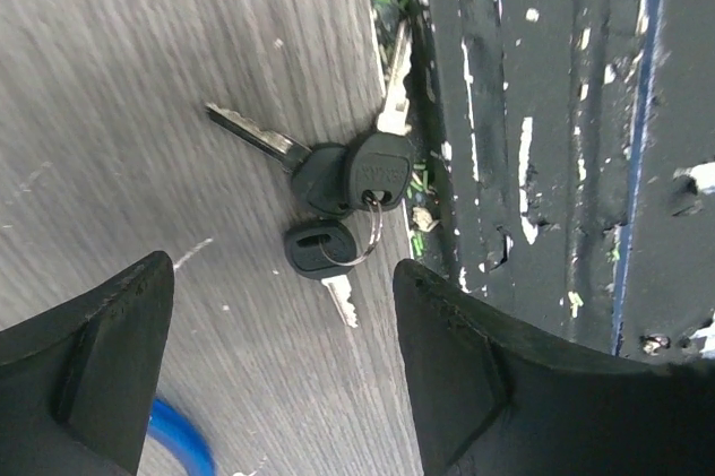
What's the approach-axis offset to the key blade near x=266, y=139 from the fingertips? Measure in centimetres. Tell me briefly. Answer: Estimated 2.1 cm.
How far left/right must the TCP travel to sit in line with the key blade near x=266, y=139? Measure in centimetres. Tell me briefly. Answer: Should be 0.4 cm left.
